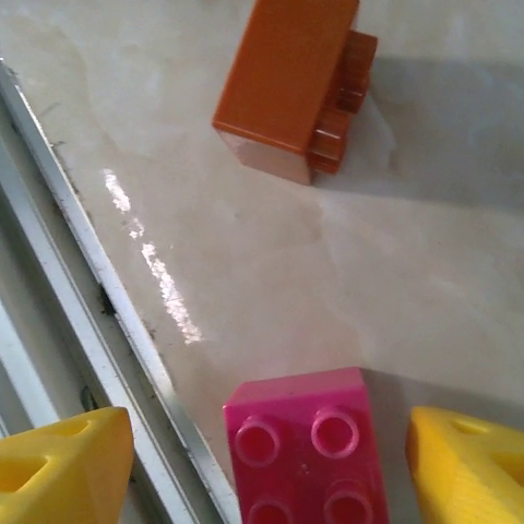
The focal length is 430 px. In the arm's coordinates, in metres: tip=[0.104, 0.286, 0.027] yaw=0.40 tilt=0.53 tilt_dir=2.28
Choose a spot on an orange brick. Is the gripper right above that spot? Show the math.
Orange brick: pixel (290, 87)
Where the gripper would land: (270, 428)
Gap right in the picture ≈ 0.007 m
Gap up in the picture ≈ 0.068 m
Picture right, in the arm's axes = (cos(yaw), sin(yaw)) = (cos(0.40), sin(0.40)) = (0.921, 0.389)
Picture up, in the arm's axes = (-sin(yaw), cos(yaw)) = (-0.389, 0.921)
Move = gap right × picture right + gap up × picture up = 0.007 × (0.921, 0.389) + 0.068 × (-0.389, 0.921) = (-0.020, 0.065) m
Goal = tip + move = (0.104, 0.286) + (-0.020, 0.065) = (0.084, 0.351) m
Length of the move = √((-0.020)² + 0.065²) = 0.068 m
Lined up (within 0.02 m)? 0.068 ≥ 0.02, so no
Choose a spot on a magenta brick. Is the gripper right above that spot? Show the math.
Magenta brick: pixel (302, 449)
Where the gripper would land: (270, 428)
Gap right in the picture ≈ 0.007 m
Gap up in the picture ≈ -0.003 m
Picture right, in the arm's axes = (cos(yaw), sin(yaw)) = (cos(0.40), sin(0.40)) = (0.921, 0.389)
Picture up, in the arm's axes = (-sin(yaw), cos(yaw)) = (-0.389, 0.921)
Move = gap right × picture right + gap up × picture up = 0.007 × (0.921, 0.389) + (-0.003) × (-0.389, 0.921) = (0.008, 0.000) m
Goal = tip + move = (0.104, 0.286) + (0.008, 0.000) = (0.112, 0.286) m
Length of the move = √(0.008² + 0.000²) = 0.008 m
Lined up (within 0.02 m)? 0.008 < 0.02, so yes
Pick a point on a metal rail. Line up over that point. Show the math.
Metal rail: pixel (60, 250)
Where the gripper would land: (270, 428)
Gap right in the picture ≈ -0.069 m
Gap up in the picture ≈ 0.043 m
Picture right, in the arm's axes = (cos(yaw), sin(yaw)) = (cos(0.40), sin(0.40)) = (0.921, 0.389)
Picture up, in the arm's axes = (-sin(yaw), cos(yaw)) = (-0.389, 0.921)
Move = gap right × picture right + gap up × picture up = -0.069 × (0.921, 0.389) + 0.043 × (-0.389, 0.921) = (-0.080, 0.013) m
Goal = tip + move = (0.104, 0.286) + (-0.080, 0.013) = (0.024, 0.299) m
Length of the move = √((-0.080)² + 0.013²) = 0.081 m
Lined up to begin with (within 0.02 m)? 0.081 ≥ 0.02, so no
